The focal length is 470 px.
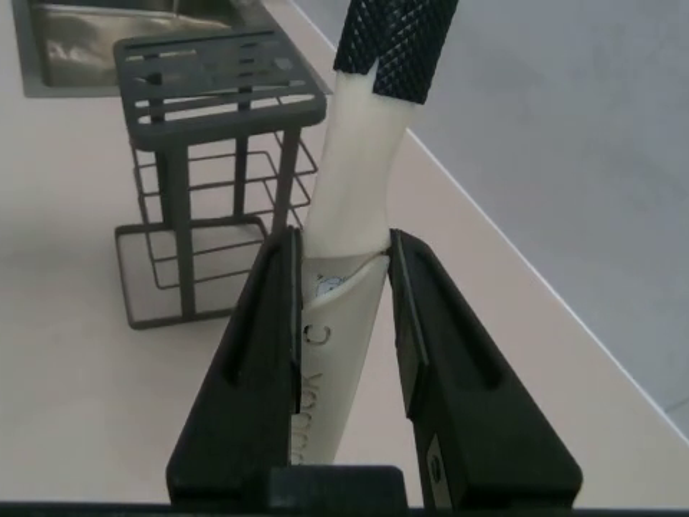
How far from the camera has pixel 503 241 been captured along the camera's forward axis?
2.168 feet

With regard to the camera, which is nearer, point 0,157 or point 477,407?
point 477,407

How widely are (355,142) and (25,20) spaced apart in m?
0.870

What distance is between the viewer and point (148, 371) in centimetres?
39.2

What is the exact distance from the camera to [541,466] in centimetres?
6.9

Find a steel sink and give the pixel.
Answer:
(125, 35)

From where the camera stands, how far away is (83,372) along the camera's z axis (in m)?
0.373

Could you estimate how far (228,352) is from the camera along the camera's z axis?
83mm

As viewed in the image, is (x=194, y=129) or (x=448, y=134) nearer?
(x=194, y=129)

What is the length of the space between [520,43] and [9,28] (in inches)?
29.44

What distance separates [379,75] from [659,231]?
0.507m

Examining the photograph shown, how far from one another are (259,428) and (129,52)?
338mm

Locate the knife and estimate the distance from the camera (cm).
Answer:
[353,216], 10.5 cm

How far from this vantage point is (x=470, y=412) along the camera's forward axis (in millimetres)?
75

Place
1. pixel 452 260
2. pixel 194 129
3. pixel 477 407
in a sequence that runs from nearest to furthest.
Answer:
pixel 477 407, pixel 194 129, pixel 452 260

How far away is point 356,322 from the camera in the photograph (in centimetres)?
11.6

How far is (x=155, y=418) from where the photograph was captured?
14.48 inches

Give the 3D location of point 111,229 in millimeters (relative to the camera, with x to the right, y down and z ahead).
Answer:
(-248, -31, 480)

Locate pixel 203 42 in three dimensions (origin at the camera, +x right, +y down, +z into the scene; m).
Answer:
(-0.107, -0.164, 0.347)
